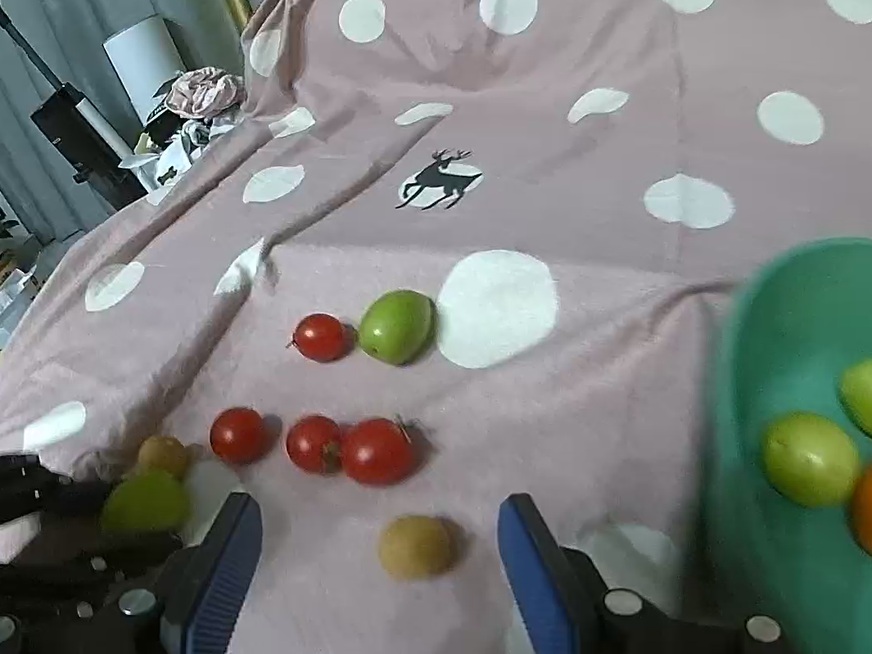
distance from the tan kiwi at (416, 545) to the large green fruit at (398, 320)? Approximately 12.2 centimetres.
